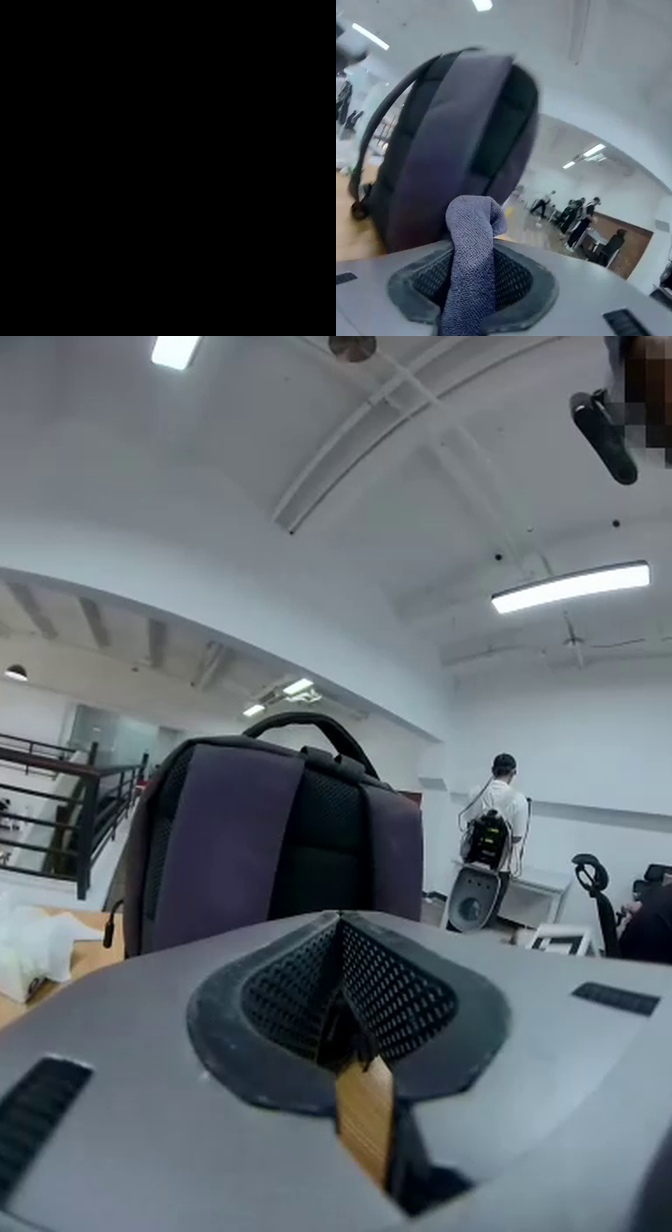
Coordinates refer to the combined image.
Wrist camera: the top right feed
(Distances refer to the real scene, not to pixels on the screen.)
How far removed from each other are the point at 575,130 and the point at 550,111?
0.499 metres

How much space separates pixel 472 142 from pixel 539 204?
17.898 feet

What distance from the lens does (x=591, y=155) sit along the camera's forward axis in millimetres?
3574

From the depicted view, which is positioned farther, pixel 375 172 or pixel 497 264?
pixel 375 172

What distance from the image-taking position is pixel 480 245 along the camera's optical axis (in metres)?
0.080

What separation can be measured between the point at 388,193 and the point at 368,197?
4.42 inches

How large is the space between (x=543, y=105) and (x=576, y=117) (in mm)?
537

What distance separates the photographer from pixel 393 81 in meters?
2.809

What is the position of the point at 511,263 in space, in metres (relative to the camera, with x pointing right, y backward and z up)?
(0.008, -0.071, -0.062)

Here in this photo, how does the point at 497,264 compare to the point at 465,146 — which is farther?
the point at 465,146

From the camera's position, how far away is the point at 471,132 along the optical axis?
0.124 metres

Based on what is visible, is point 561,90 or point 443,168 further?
point 561,90

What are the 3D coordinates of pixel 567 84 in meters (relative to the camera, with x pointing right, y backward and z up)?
(1.133, -1.945, 1.413)

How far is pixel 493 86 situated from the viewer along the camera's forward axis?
0.417 feet

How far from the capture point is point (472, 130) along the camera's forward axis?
0.406 feet

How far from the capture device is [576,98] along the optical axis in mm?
1899

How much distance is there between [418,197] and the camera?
0.378ft

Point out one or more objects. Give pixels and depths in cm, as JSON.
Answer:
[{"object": "blue-grey cloth", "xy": [470, 273], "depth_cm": 7.1}, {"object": "backpack", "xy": [452, 141], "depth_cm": 11.9}]
